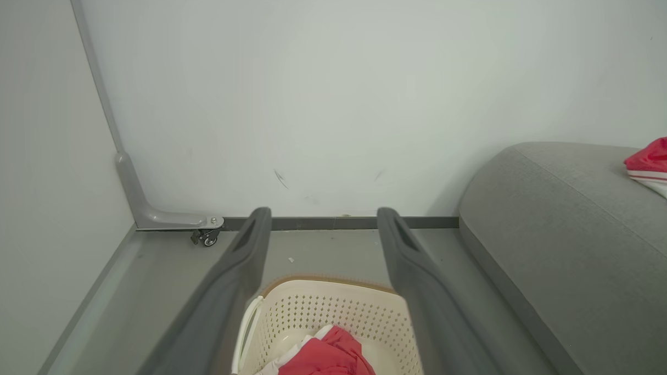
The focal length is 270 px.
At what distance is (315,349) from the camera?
0.452m

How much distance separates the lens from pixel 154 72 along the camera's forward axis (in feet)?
1.613

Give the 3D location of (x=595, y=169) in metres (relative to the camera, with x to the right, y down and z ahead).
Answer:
(0.495, -0.033, 0.492)

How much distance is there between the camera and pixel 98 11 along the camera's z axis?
0.421 m

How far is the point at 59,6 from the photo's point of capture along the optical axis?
1.192ft

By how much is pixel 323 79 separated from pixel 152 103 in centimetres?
34.9

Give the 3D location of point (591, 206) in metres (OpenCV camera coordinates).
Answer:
(0.435, 0.033, 0.443)

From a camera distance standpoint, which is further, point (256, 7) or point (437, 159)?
point (437, 159)

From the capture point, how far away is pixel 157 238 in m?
0.679

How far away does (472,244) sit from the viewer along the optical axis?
0.718 meters

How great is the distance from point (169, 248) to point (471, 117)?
80.5 cm

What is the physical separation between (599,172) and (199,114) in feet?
2.595

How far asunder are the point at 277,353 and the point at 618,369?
1.746 ft

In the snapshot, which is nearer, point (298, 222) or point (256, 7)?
point (256, 7)

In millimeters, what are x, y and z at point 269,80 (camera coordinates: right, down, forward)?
(-128, -216, 534)

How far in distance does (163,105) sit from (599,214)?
32.14 inches

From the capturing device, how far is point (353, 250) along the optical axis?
736 millimetres

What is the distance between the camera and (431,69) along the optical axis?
562 mm

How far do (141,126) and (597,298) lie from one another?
88.0cm

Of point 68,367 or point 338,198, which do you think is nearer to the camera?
point 68,367

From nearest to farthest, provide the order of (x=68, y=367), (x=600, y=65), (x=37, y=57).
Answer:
(x=37, y=57)
(x=68, y=367)
(x=600, y=65)

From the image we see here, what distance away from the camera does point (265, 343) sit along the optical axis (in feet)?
1.512

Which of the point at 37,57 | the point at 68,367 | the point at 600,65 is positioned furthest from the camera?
the point at 600,65
